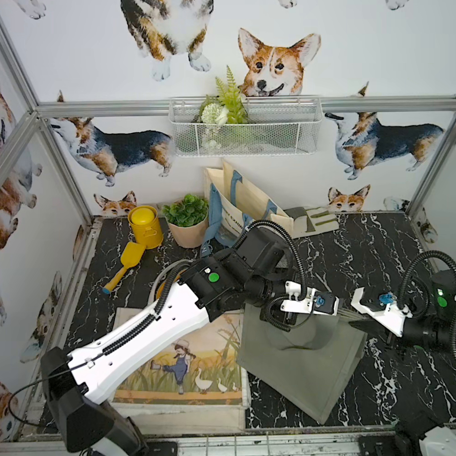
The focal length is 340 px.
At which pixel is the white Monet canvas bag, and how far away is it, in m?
(230, 416), 0.798 m
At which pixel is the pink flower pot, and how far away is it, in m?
(190, 237), 1.091 m
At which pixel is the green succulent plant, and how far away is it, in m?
(191, 210), 1.050 m
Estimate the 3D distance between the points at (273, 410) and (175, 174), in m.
0.757
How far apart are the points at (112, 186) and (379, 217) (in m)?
0.956
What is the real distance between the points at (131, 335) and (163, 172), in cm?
78.9
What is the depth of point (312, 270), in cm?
109.1
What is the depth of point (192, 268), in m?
0.498
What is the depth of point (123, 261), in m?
1.107
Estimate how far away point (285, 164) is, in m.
1.119
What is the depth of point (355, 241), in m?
1.159
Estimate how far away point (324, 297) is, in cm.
54.1
